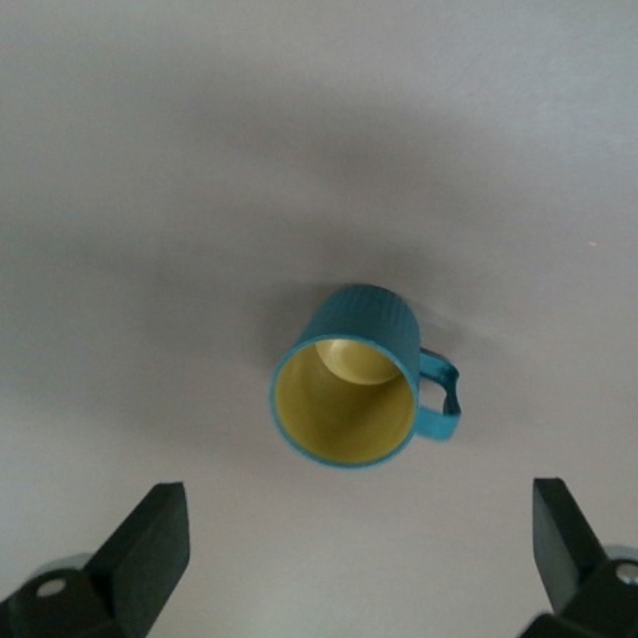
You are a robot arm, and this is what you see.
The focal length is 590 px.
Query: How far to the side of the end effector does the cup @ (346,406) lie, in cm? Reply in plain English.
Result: Compared with the fingertips, the cup @ (346,406) sits off to the side by 2.2cm left.
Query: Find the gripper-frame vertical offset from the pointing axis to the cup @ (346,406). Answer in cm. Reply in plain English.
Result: The TCP, moving up or down in the end effector's frame to center on the cup @ (346,406), needs to go 5.0cm down.
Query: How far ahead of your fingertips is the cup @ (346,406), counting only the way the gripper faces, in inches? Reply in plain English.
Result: Along the gripper's pointing direction, the cup @ (346,406) lies ahead of the fingertips by 8.5in.
